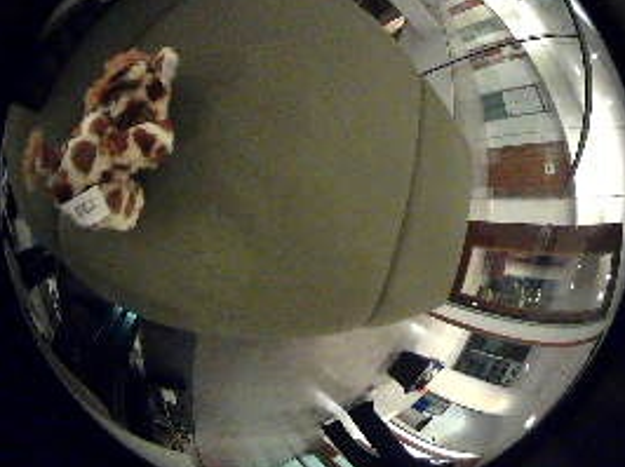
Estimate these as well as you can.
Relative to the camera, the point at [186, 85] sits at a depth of 12.4 cm.
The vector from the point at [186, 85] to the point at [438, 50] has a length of 447.3 cm.
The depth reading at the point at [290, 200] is 22.0 cm.
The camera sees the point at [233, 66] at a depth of 14.1 cm.
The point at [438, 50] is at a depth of 165.0 cm.
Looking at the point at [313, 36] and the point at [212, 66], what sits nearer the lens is the point at [212, 66].
